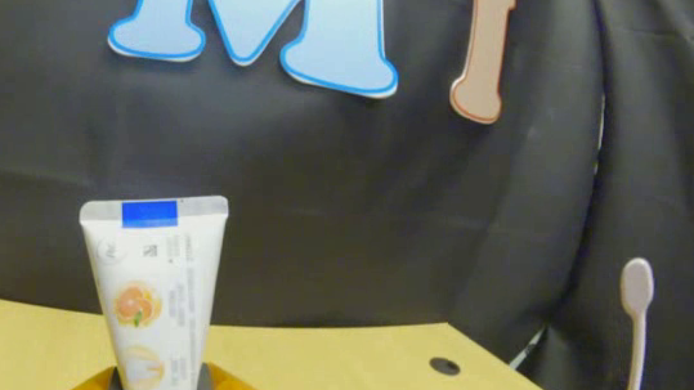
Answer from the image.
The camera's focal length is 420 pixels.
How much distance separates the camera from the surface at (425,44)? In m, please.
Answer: 0.634 m
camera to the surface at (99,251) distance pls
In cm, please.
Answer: 8.7 cm
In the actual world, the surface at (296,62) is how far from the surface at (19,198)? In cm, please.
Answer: 43.0 cm
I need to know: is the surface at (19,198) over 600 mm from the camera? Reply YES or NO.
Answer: NO
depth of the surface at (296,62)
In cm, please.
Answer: 53.8 cm
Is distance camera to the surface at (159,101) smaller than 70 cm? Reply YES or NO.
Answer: YES
